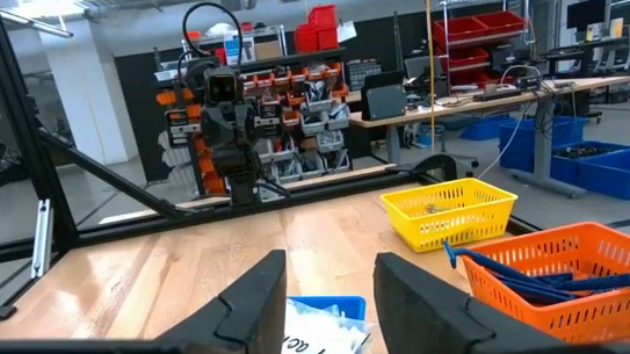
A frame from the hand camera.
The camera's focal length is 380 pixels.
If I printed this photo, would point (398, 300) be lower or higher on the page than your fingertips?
Point (398, 300) is lower in the photo.
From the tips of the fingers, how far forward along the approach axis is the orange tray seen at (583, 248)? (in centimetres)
Something like 25 cm.
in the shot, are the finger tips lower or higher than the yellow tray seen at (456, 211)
The finger tips are lower in the shot.
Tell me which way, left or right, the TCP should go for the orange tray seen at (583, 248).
Hmm, right.
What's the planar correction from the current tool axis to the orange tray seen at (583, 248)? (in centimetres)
Move 29 cm to the right and 13 cm down.
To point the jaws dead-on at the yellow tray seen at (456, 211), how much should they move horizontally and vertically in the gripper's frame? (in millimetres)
In the gripper's frame, pointing the fingers straight at the yellow tray seen at (456, 211) calls for a shift of 199 mm to the right and 126 mm down.
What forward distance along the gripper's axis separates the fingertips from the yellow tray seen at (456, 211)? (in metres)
0.35 m forward.
